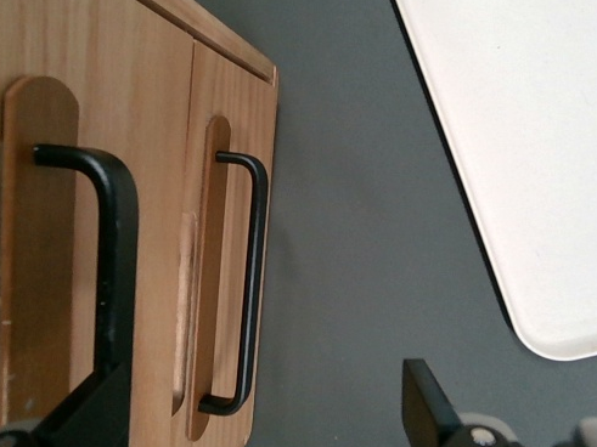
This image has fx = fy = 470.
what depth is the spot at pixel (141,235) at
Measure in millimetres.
Roughly 222 millimeters from the viewpoint.

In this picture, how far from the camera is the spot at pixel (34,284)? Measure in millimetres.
155 millimeters or so.

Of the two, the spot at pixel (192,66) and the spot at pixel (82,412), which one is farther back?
The spot at pixel (192,66), I'd say.

